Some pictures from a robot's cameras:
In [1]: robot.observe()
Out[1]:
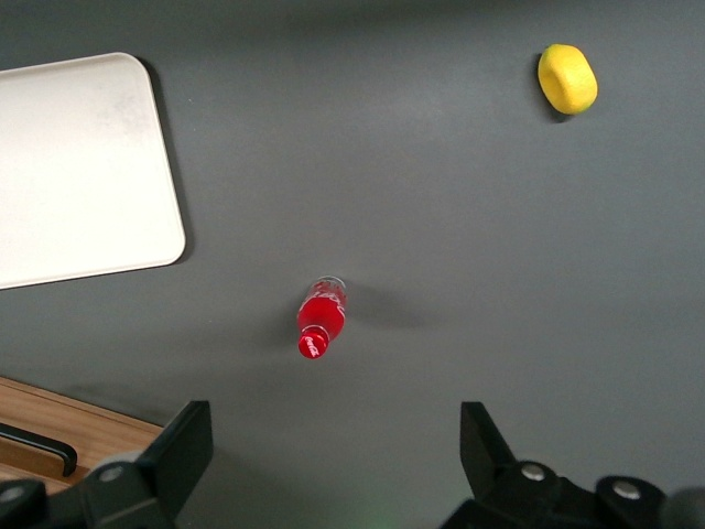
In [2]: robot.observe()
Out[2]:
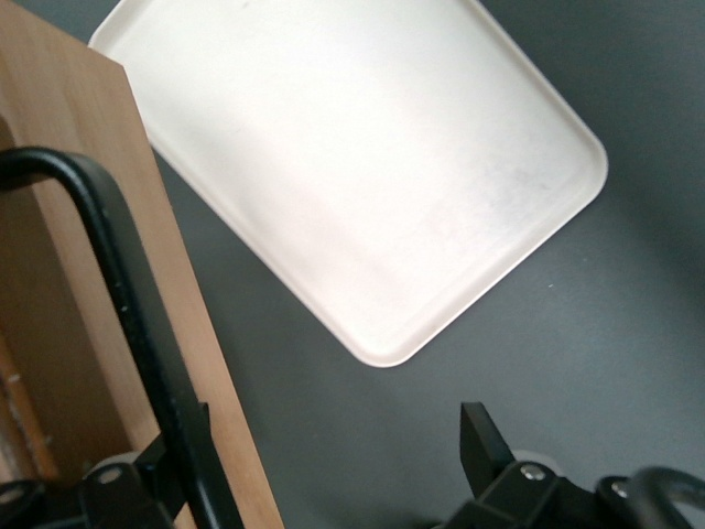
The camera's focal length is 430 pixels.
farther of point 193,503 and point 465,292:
point 465,292
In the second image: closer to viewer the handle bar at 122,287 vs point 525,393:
the handle bar at 122,287
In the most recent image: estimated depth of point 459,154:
14.1 inches
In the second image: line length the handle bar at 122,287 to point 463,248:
12.2 inches
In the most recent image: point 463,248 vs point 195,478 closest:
point 195,478
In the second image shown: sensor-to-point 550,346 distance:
15.0 inches
